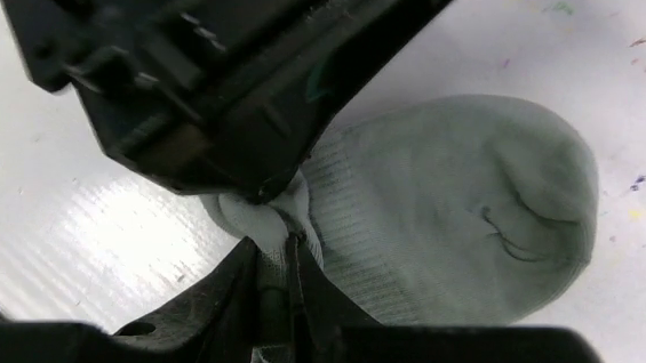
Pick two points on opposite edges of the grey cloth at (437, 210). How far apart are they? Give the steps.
True size: about 13.0 cm
Opposite edges: (209, 210), (596, 210)
Size in pixels = 596 - 209 = 387 px
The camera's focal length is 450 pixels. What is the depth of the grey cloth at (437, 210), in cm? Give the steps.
Distance from the camera = focal length * true size / size in pixels = 450 * 13.0 / 387 = 15.1 cm
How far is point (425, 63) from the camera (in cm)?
16.3
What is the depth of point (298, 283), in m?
0.10
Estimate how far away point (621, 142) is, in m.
0.16
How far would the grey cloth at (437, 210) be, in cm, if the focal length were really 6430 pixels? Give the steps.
Distance from the camera = focal length * true size / size in pixels = 6430 * 13.0 / 387 = 216.0 cm
